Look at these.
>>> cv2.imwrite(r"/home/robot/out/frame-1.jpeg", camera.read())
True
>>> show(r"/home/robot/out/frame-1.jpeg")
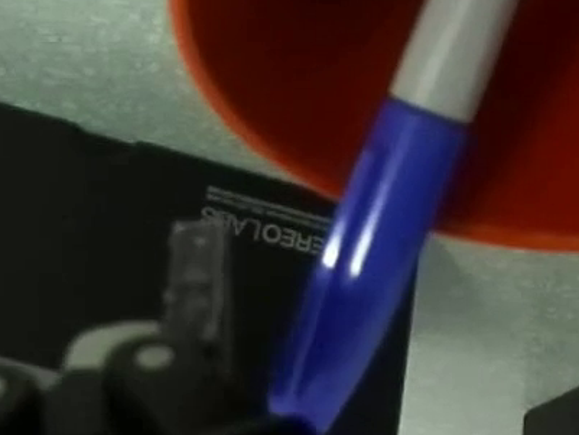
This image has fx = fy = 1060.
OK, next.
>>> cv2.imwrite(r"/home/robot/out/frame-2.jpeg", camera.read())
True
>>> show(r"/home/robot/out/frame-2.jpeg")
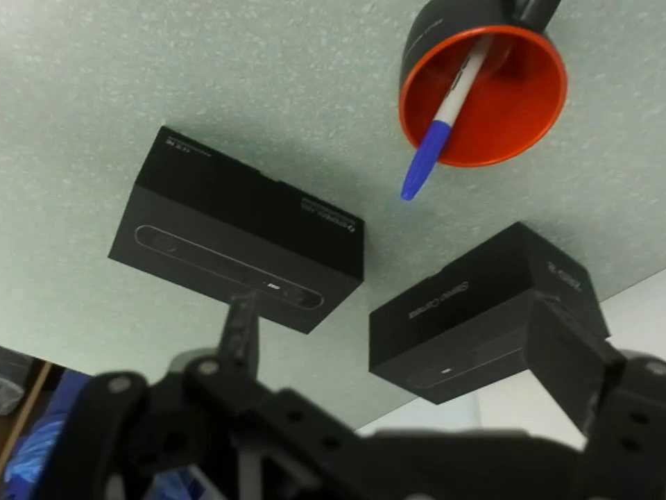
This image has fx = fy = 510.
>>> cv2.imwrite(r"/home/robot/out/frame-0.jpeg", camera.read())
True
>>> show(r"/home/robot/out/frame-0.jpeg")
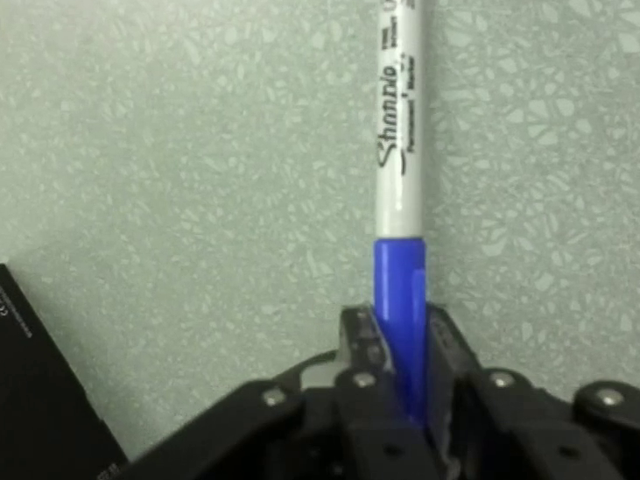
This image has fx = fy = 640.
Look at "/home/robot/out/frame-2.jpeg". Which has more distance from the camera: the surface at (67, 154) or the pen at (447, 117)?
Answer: surface at (67, 154)
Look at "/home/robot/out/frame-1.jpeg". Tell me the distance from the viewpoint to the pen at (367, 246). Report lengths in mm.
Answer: 148
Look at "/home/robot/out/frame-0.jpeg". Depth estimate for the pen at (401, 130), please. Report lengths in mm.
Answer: 172
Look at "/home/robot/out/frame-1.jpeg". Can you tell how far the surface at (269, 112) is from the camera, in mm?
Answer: 151
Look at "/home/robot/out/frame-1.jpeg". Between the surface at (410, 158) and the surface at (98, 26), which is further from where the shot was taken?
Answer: surface at (98, 26)
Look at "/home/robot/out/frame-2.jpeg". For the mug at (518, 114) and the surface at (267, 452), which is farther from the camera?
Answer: mug at (518, 114)
